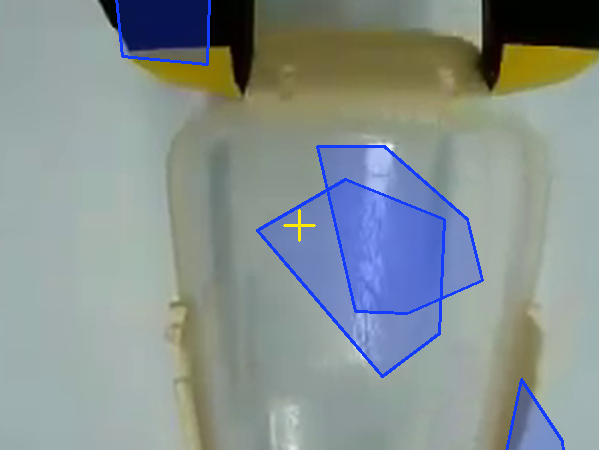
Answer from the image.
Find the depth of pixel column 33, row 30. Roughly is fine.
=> 20 cm.
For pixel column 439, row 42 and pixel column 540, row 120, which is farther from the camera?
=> Pixel column 540, row 120.
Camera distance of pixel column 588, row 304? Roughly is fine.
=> 25 cm.
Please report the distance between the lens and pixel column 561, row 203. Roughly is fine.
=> 23 cm.
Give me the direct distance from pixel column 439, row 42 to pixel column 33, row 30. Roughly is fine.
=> 19 cm.
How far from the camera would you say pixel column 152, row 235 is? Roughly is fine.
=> 23 cm.
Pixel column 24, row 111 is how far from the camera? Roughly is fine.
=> 21 cm.
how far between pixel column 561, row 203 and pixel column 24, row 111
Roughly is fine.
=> 28 cm.
